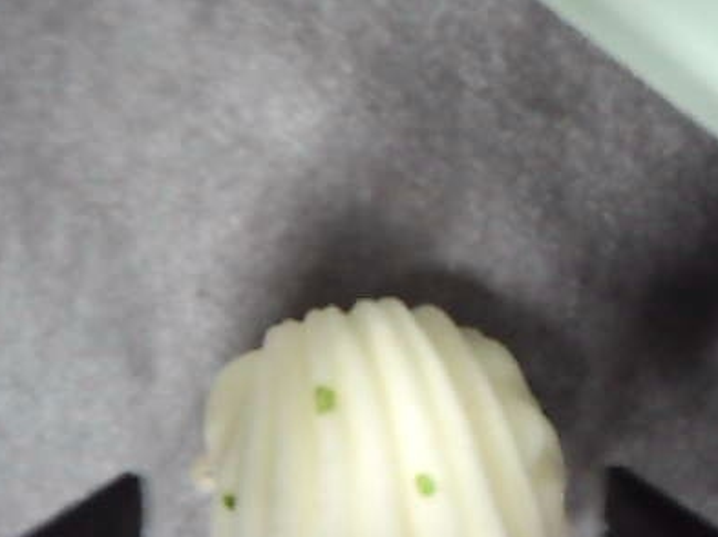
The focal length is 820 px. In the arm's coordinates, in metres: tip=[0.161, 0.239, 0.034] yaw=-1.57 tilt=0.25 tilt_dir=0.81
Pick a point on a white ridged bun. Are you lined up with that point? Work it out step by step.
White ridged bun: pixel (384, 495)
Spot straight below the gripper: (377, 498)
Error right in the picture ~ 0.004 m
Error up in the picture ~ 0.009 m
Picture right, in the arm's axes = (cos(yaw), sin(yaw)) = (cos(-1.57), sin(-1.57)) = (0.001, -1.000)
Picture up, in the arm's axes = (-sin(yaw), cos(yaw)) = (1.000, 0.001)
Move = error right * picture right + error up * picture up = 0.004 * (0.001, -1.000) + 0.009 * (1.000, 0.001) = (0.009, -0.004) m
New position = tip + move = (0.161, 0.239) + (0.009, -0.004) = (0.170, 0.235) m
Distance to move = sqrt(0.009**2 + (-0.004)**2) = 0.010 m
Lined up (within 0.02 m)? 0.010 < 0.02, so yes
